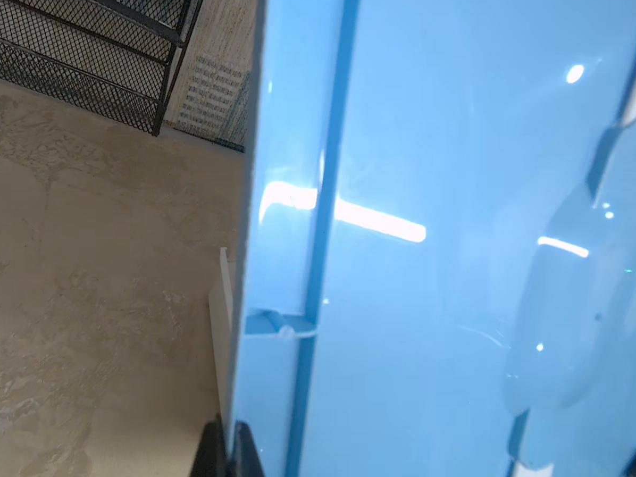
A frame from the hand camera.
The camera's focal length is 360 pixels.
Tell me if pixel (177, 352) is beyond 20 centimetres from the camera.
yes
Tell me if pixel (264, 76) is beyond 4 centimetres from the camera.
yes
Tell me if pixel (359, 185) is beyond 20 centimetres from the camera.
no
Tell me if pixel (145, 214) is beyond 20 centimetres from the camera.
yes
